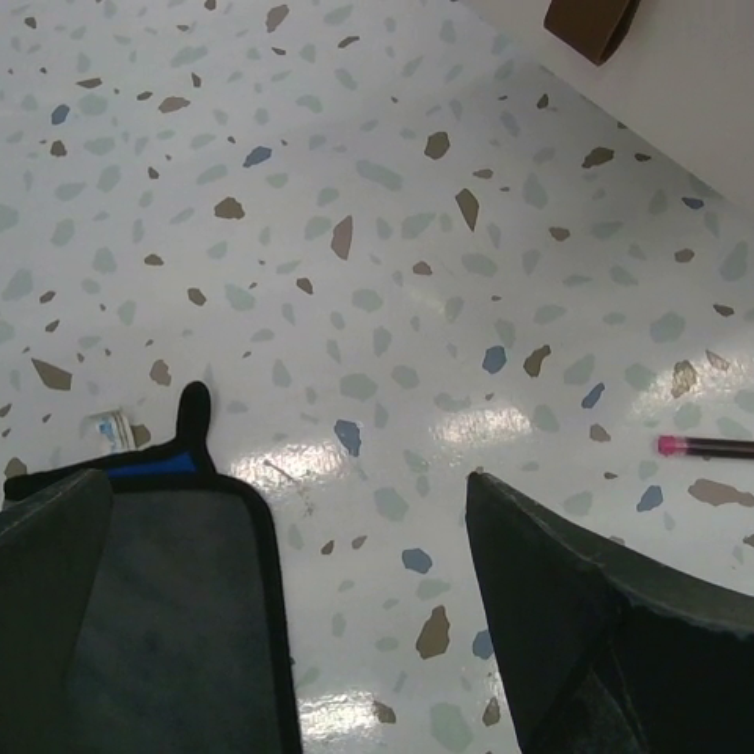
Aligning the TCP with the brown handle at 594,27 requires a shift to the right.
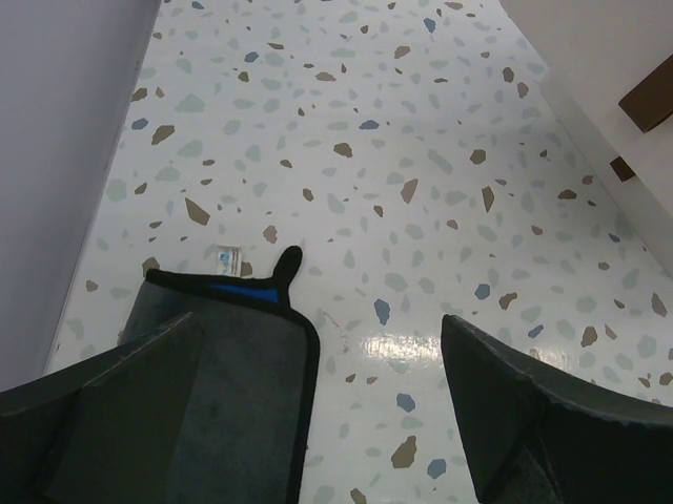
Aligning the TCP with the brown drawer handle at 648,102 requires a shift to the right.
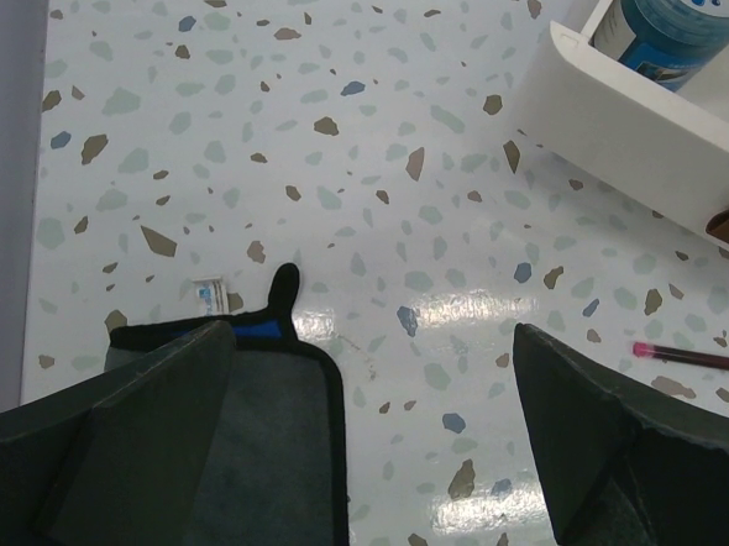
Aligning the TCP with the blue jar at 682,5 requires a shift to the right.
